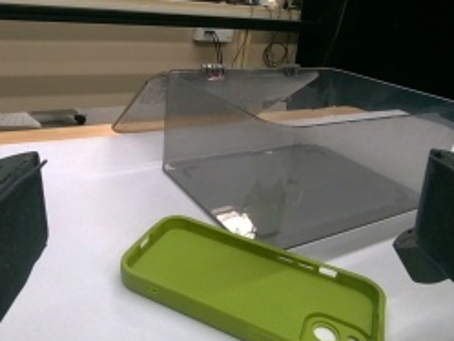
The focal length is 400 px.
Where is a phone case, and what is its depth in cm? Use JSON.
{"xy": [299, 307], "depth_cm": 23.3}
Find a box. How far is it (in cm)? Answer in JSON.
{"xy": [299, 144], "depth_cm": 25.1}
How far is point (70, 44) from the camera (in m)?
1.407
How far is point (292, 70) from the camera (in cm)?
45.3
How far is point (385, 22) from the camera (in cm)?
136.7
